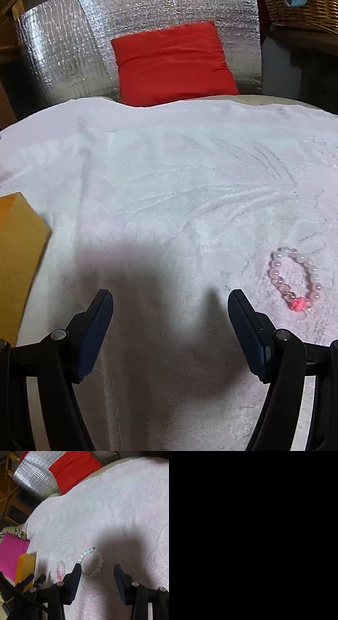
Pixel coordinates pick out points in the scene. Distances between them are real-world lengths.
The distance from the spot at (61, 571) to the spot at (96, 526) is 14.6cm.
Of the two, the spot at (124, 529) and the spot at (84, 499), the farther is the spot at (84, 499).
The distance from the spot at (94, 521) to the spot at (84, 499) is 14.3cm.
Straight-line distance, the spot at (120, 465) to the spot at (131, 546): 38.0cm.
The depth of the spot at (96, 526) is 22.6cm.
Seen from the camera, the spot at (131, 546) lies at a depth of 15.0cm.
